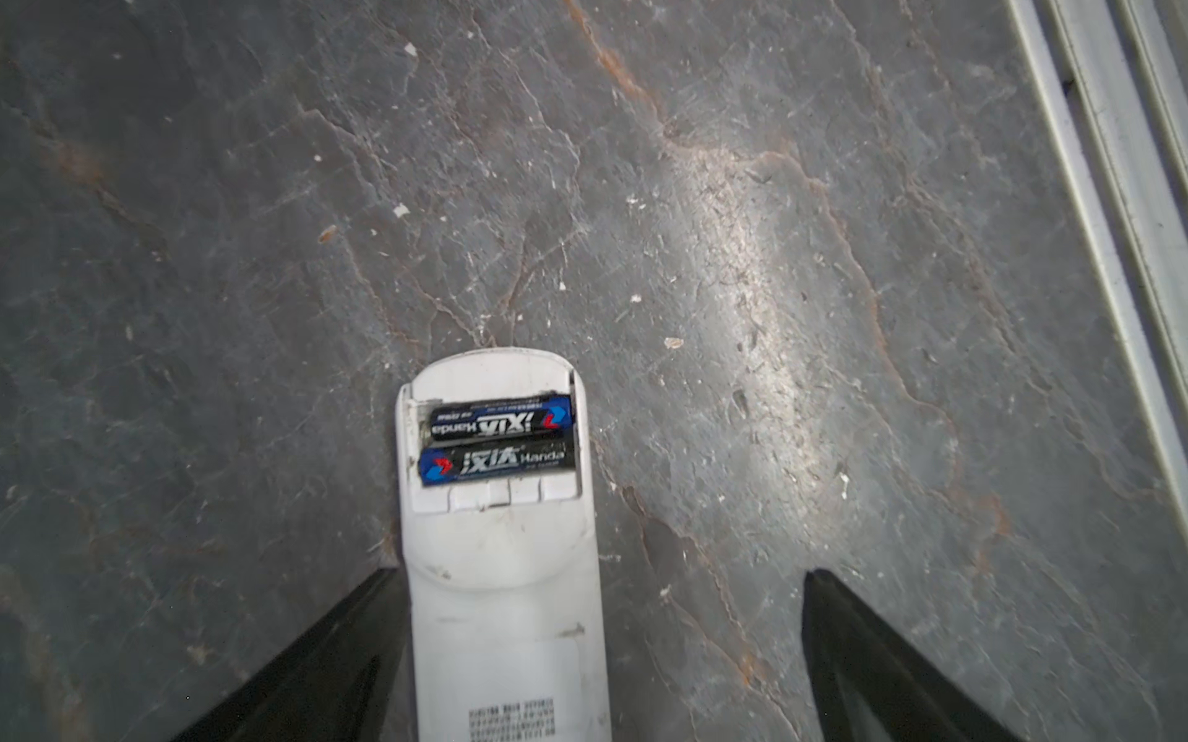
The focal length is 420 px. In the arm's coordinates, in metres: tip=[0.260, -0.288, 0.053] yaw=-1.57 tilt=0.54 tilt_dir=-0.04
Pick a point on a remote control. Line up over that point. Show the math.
Remote control: at (508, 611)
Where the gripper would land: (595, 553)
Offset right in the image ≈ -0.025 m
Offset up in the image ≈ -0.015 m
Image right, in the arm's axes = (cos(yaw), sin(yaw)) = (cos(-1.57), sin(-1.57)) = (0.001, -1.000)
Image up, in the arm's axes = (-sin(yaw), cos(yaw)) = (1.000, 0.001)
Move = offset right · image right + offset up · image up = -0.025 · (0.001, -1.000) + (-0.015) · (1.000, 0.001) = (-0.015, 0.025) m
Target = tip + move = (0.260, -0.288) + (-0.015, 0.025) = (0.245, -0.263) m
Length of the move = √((-0.015)² + 0.025²) = 0.029 m
Already lined up (within 0.02 m)? 0.029 ≥ 0.02, so no
